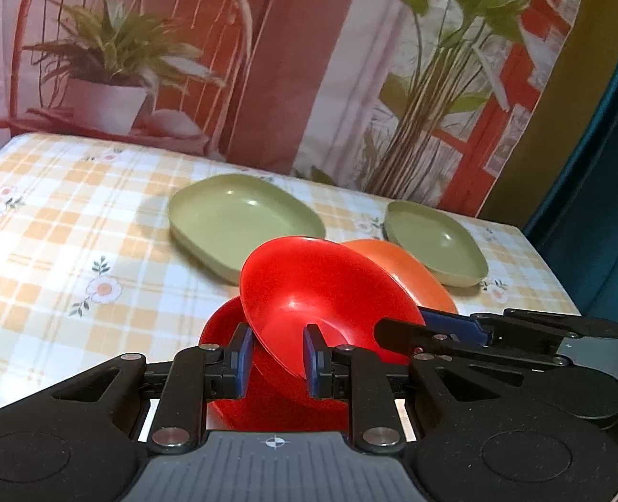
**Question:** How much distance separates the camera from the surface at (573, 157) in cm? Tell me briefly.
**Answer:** Its depth is about 62.1 cm.

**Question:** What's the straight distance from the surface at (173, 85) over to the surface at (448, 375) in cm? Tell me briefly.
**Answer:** About 50.8 cm.

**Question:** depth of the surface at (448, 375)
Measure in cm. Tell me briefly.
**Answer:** Looks like 8.3 cm.

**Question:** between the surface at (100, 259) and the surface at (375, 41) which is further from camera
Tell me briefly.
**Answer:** The surface at (375, 41) is the more distant one.

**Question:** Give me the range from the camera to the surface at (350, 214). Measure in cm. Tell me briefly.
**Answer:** Roughly 45.1 cm.

